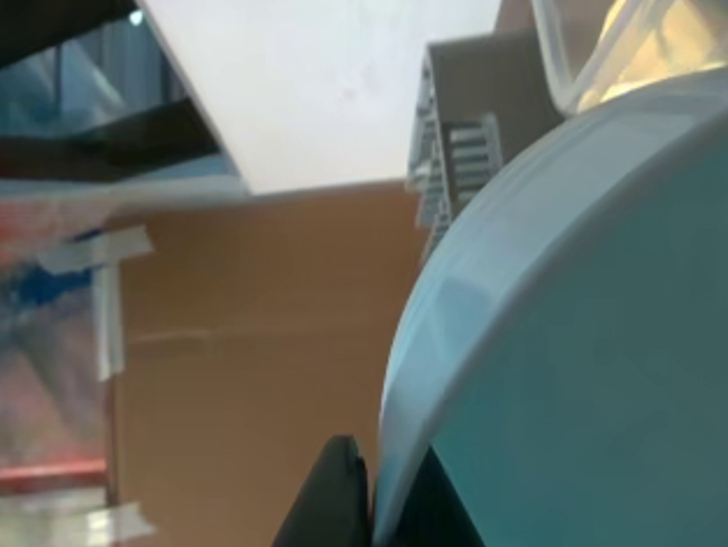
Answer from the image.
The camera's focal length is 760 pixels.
how far the surface at column 59, row 145 from the surface at column 282, row 280
Roughly is fine. Somewhere around 0.48 m.
Given the surface at column 231, row 136 and the surface at column 59, row 145, return the one farther from the camera. The surface at column 59, row 145 is deeper.
Estimate depth: the surface at column 429, row 84. Roughly is fine. Its depth is about 0.59 m.
Tell me which of the surface at column 203, row 478 and the surface at column 401, row 508 sits nearer to the lens. Should be the surface at column 401, row 508.
